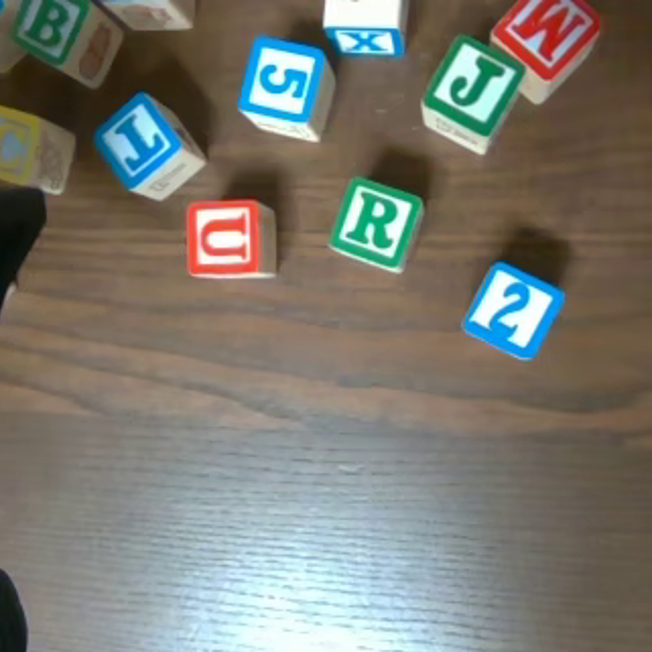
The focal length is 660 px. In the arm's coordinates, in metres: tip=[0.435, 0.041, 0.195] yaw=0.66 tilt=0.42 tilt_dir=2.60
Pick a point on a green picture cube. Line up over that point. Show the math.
Green picture cube: pixel (376, 226)
Going straight down, the gripper lands at: (408, 425)
Gap right in the picture ~ -0.011 m
Gap up in the picture ~ 0.083 m
Picture right, in the arm's axes = (cos(yaw), sin(yaw)) = (cos(0.66), sin(0.66)) = (0.790, 0.613)
Picture up, in the arm's axes = (-sin(yaw), cos(yaw)) = (-0.613, 0.790)
Move = gap right * picture right + gap up * picture up = -0.011 * (0.790, 0.613) + 0.083 * (-0.613, 0.790) = (-0.060, 0.059) m
New position = tip + move = (0.435, 0.041) + (-0.060, 0.059) = (0.375, 0.100) m
Distance to move = sqrt((-0.060)**2 + 0.059**2) = 0.084 m
Lined up before moving (within 0.02 m)? 0.084 >= 0.02, so no
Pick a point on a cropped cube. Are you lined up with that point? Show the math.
Cropped cube: pixel (157, 159)
Going straight down, the gripper lands at: (408, 425)
Gap right in the picture ~ -0.103 m
Gap up in the picture ~ 0.113 m
Picture right, in the arm's axes = (cos(yaw), sin(yaw)) = (cos(0.66), sin(0.66)) = (0.790, 0.613)
Picture up, in the arm's axes = (-sin(yaw), cos(yaw)) = (-0.613, 0.790)
Move = gap right * picture right + gap up * picture up = -0.103 * (0.790, 0.613) + 0.113 * (-0.613, 0.790) = (-0.151, 0.026) m
New position = tip + move = (0.435, 0.041) + (-0.151, 0.026) = (0.284, 0.067) m
Distance to move = sqrt((-0.151)**2 + 0.026**2) = 0.153 m
Lined up (within 0.02 m)? 0.153 >= 0.02, so no
